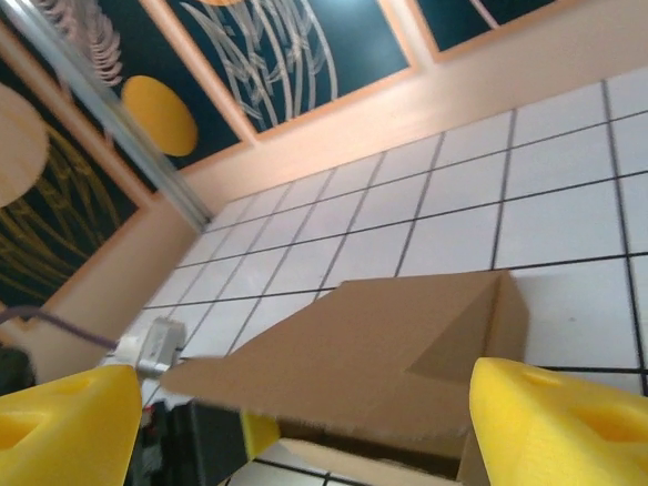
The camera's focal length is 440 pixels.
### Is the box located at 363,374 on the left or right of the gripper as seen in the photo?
right

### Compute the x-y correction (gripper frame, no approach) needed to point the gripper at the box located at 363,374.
right 3.5 cm and down 10.0 cm

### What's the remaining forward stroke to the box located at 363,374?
approx. 10.2 cm

